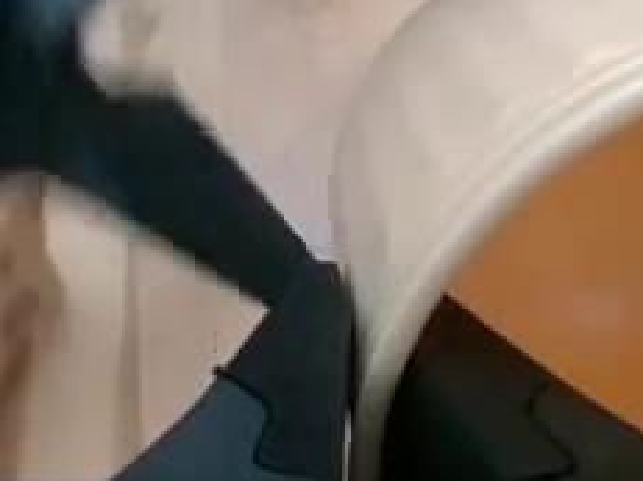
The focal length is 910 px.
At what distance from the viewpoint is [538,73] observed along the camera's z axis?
0.086 m

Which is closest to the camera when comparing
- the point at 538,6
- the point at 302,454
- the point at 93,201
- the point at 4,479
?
the point at 302,454

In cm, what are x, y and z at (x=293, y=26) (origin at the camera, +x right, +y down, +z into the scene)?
(-1.5, -11.2, 46.0)

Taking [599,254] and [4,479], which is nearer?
[599,254]

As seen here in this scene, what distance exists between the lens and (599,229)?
0.167 m

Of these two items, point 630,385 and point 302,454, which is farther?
point 630,385

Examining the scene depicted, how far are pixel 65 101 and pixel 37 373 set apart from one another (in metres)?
0.225

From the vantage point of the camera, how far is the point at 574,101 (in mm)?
75

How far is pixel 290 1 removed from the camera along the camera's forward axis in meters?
0.473

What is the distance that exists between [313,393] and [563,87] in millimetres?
34

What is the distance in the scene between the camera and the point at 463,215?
76 mm

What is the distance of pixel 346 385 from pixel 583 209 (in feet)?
0.334

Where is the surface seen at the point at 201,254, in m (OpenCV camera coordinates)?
(-0.021, 0.002, 0.154)

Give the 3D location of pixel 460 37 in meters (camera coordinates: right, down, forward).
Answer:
(0.017, -0.026, 0.113)

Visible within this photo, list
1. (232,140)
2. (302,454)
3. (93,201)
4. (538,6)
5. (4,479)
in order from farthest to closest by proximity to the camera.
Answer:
(232,140) → (4,479) → (93,201) → (538,6) → (302,454)

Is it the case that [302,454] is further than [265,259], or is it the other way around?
[265,259]

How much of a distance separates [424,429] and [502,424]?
11 mm

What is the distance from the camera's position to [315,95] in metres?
0.427

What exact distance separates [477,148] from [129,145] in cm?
10.0

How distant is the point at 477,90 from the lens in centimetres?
9.4

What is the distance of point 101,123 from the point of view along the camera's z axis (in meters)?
0.167

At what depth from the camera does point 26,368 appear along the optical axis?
36.7 centimetres

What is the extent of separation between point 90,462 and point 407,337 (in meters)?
0.282
